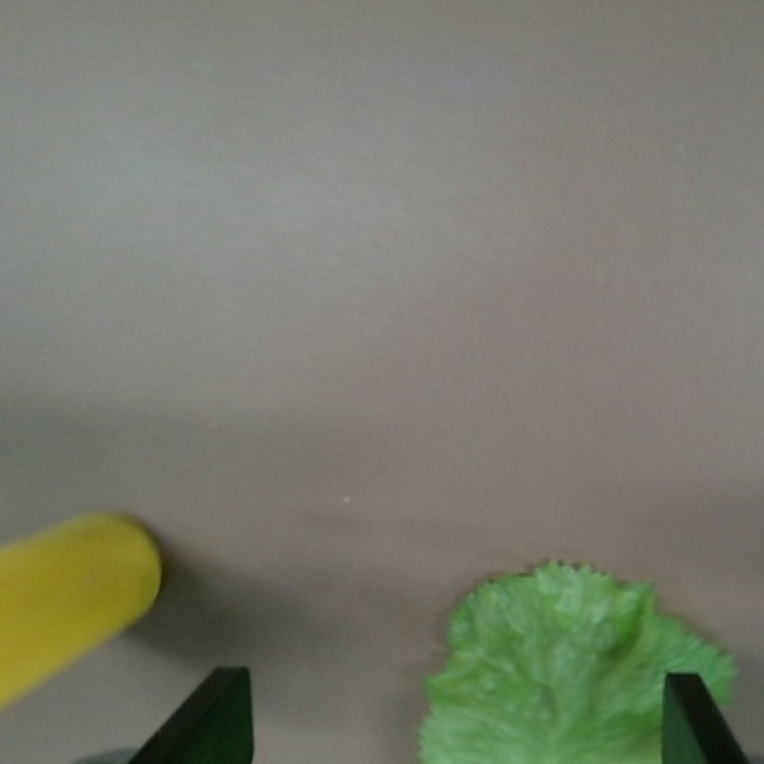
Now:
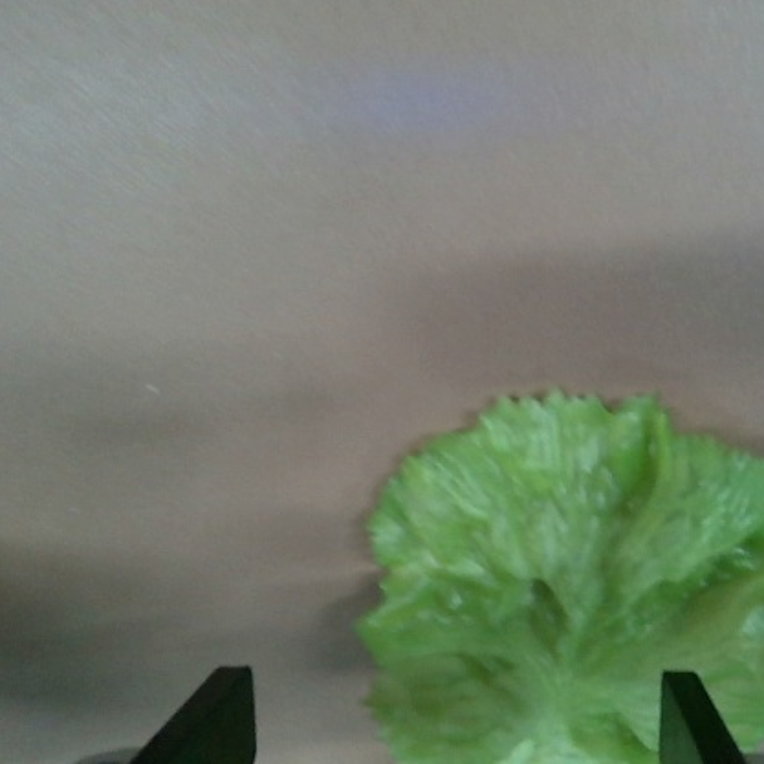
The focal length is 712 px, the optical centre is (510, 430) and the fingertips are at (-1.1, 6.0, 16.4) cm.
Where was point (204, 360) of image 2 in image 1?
[380, 490]
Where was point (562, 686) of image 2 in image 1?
out of view
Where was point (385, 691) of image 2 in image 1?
[430, 732]
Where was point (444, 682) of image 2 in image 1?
[469, 737]
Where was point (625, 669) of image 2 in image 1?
out of view
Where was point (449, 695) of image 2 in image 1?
[470, 748]
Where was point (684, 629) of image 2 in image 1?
[635, 752]
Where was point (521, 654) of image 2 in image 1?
[523, 734]
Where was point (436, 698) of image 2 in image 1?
[461, 748]
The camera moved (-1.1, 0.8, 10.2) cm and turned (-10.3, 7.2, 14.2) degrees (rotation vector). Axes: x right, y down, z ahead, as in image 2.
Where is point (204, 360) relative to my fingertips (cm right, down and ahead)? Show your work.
Match in image 1: (380, 490)
Lens distortion: small
Without the rotation = (380, 490) rotated by (10.3, -7.2, -14.2) degrees = (290, 405)
Parallax in x = 290 - 204 = 86 px
Pixels from centre = 290 - 510 = -220 px
Depth = (focal length * move right - pixels from centre * move ahead) / parallax = (712 * (-1.1) - (-220) * 10.2) / 86 = (-783.2 - (-2244)) / 86 = 1460.8 / 86 = 17.0 cm
Right of the camera = (x - centre x) * depth / focal length = (204 - 510) * 17.0 / 712 = -7.3 cm
Down from the camera = (y - centre y) * depth / focal length = (360 - 430) * 17.0 / 712 = -1.7 cm
From the fingertips = (right, down, depth) - fingertips = (-7.3, -1.7, 17.0) - (-1.1, 6.0, 16.4) = (-6.2, -7.7, 0.6) cm
Between the fingers? no
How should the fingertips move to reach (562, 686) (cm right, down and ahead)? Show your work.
Match in image 1: out of view, so can't triangulate
Depth by eye: about 18.8 cm
Right of the camera = (x - centre x) * depth / focal length = (562 - 510) * 18.8 / 712 = 1.4 cm
Down from the camera = (y - centre y) * depth / focal length = (686 - 430) * 18.8 / 712 = 6.8 cm
From the fingertips = (right, down, depth) - fingertips = (1.4, 6.8, 18.8) - (-1.1, 6.0, 16.4) = (2.5, 0.8, 2.4) cm
Between the fingers? no
